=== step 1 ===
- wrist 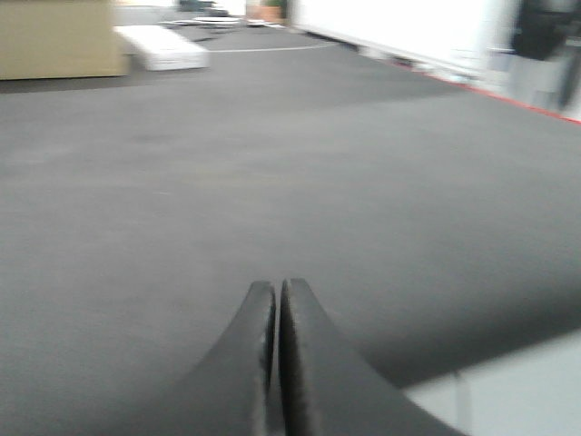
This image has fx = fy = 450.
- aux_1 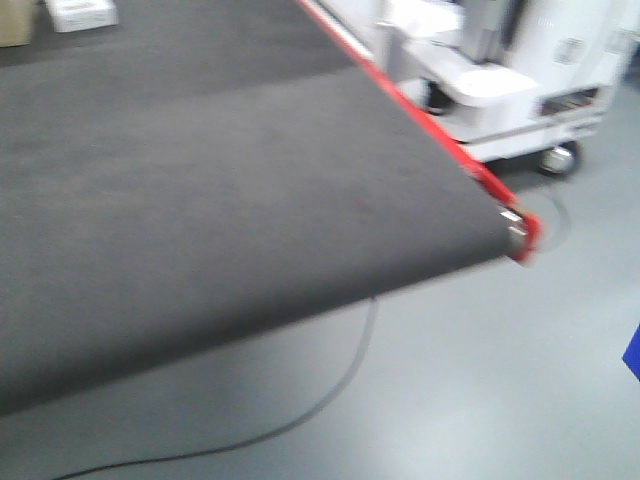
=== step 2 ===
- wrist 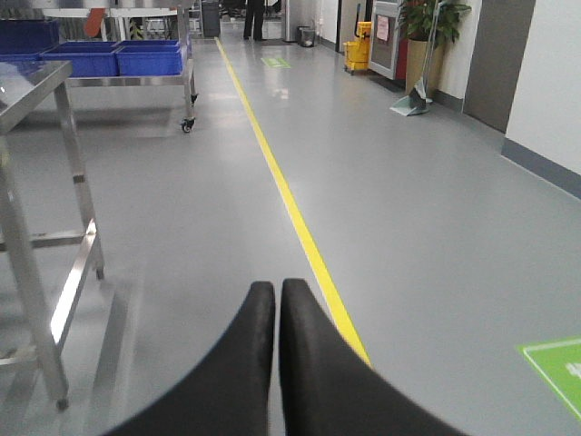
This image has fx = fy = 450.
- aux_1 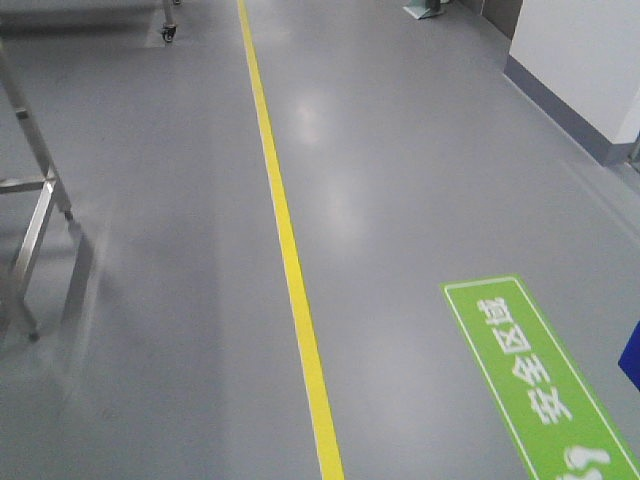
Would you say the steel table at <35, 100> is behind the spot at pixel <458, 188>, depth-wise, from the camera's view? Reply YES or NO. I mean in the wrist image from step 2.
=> NO
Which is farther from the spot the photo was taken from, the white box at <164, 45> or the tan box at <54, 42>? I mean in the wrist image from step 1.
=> the white box
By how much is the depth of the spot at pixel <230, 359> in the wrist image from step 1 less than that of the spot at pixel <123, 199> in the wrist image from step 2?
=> 2.115 metres
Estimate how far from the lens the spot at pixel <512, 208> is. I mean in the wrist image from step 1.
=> roughly 0.524 metres
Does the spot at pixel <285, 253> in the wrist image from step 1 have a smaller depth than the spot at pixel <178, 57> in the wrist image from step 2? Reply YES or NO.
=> YES
